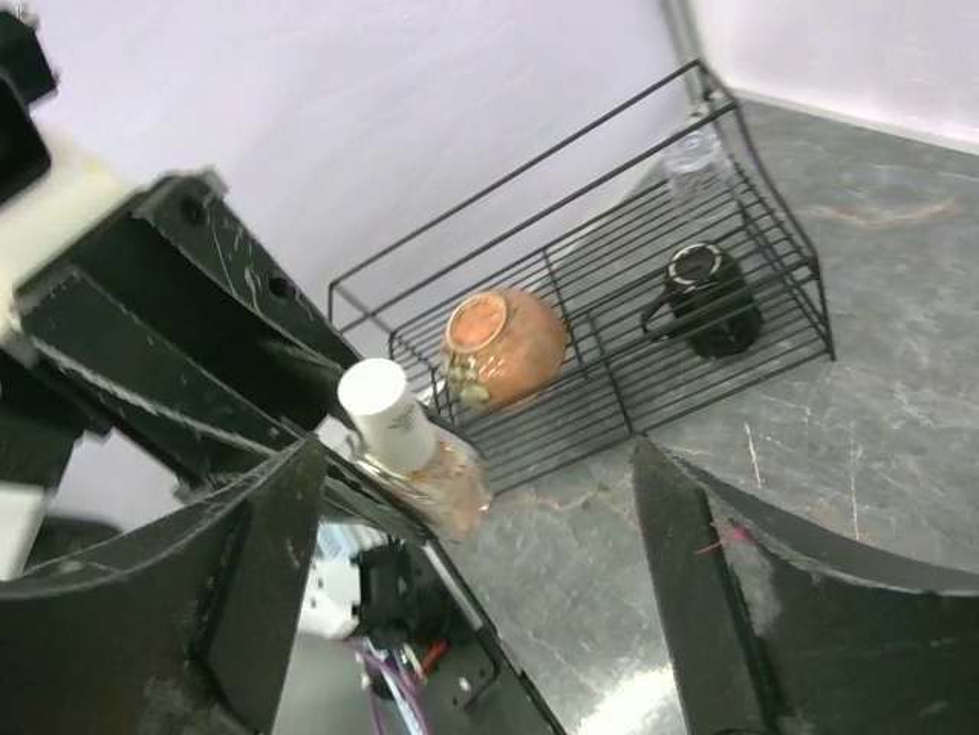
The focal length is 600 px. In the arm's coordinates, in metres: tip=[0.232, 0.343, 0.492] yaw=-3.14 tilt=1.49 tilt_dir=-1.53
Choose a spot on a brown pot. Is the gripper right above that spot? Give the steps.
Brown pot: at (505, 340)
Spot straight below the gripper: (770, 685)
Error right in the picture: about -0.130 m
Error up in the picture: about 0.270 m
Picture right, in the arm's axes = (cos(yaw), sin(yaw)) = (cos(-3.14), sin(-3.14)) = (-1.000, -0.002)
Picture up, in the arm's axes = (-sin(yaw), cos(yaw)) = (0.002, -1.000)
Move = error right * picture right + error up * picture up = -0.130 * (-1.000, -0.002) + 0.270 * (0.002, -1.000) = (0.131, -0.270) m
Goal = tip + move = (0.232, 0.343) + (0.131, -0.270) = (0.363, 0.073) m
Distance to move = sqrt(0.131^2 + (-0.270)^2) = 0.300 m
Lined up (within 0.02 m)? 0.300 >= 0.02, so no
